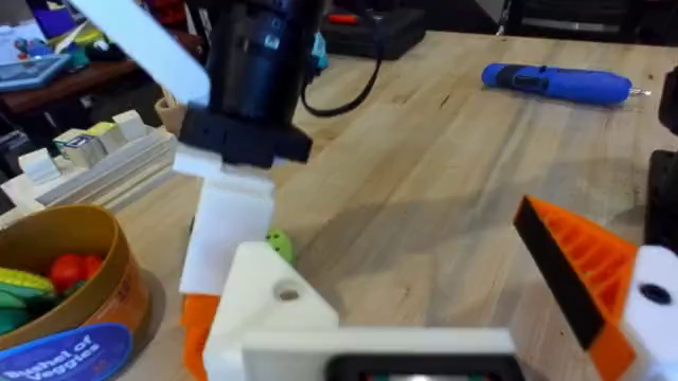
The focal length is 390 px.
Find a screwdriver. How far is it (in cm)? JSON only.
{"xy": [587, 86], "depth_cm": 54.9}
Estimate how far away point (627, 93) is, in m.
0.54
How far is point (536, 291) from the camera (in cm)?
33.6
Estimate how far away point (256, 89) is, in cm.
21.0
